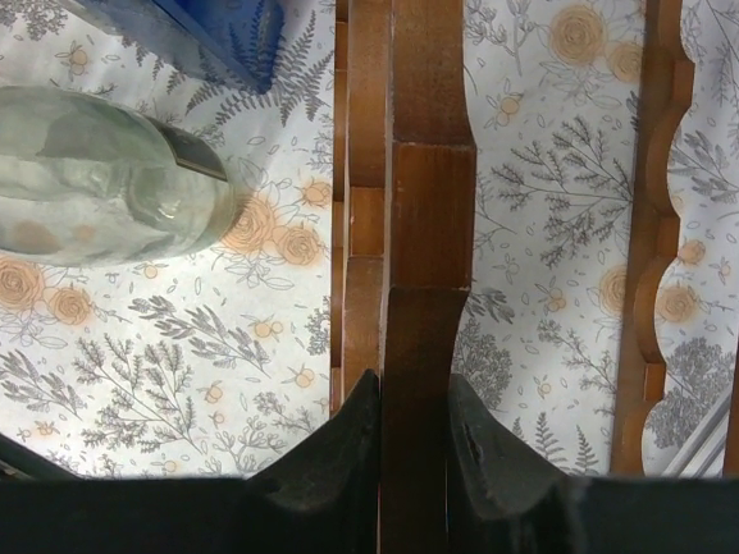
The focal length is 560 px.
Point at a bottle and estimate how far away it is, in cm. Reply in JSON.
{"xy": [37, 169], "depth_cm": 20.8}
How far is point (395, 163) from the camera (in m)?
0.10
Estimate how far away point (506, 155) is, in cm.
39.2
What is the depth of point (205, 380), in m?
0.41
